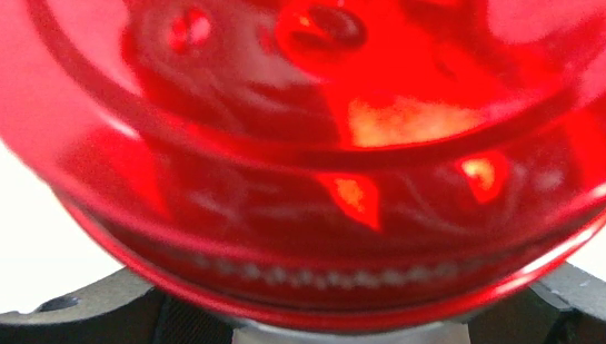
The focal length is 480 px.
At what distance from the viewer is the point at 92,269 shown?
0.511 ft

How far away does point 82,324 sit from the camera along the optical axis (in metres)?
0.062

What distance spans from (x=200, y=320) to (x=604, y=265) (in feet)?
0.391

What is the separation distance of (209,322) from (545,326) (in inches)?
2.73

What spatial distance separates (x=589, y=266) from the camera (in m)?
0.140

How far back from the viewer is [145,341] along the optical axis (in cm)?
7.7

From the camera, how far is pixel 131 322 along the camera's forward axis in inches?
2.88

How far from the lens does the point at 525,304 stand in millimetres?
86

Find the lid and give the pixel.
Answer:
[341,96]

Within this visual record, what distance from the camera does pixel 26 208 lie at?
0.167 m

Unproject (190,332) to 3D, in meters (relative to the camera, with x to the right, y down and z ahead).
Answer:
(-0.021, 0.031, 0.096)

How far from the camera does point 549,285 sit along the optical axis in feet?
0.274

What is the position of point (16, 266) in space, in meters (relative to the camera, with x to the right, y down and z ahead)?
(-0.088, 0.029, 0.159)
